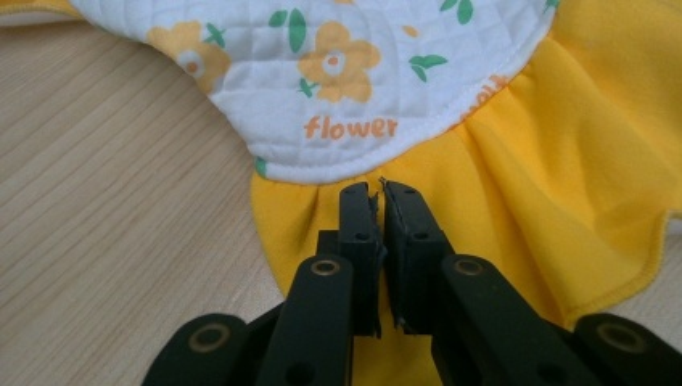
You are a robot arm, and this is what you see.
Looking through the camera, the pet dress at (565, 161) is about 12.0 cm away.
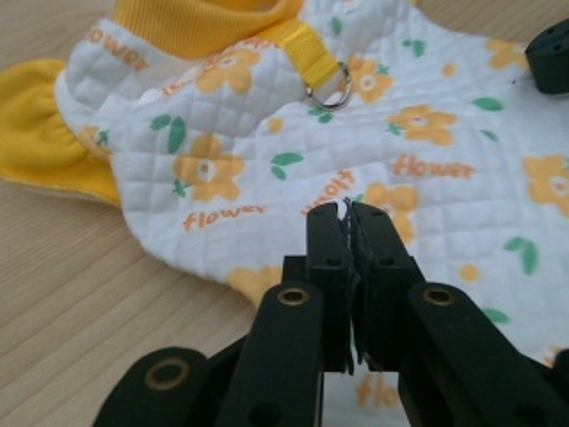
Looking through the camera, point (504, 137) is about 16.6 cm away.
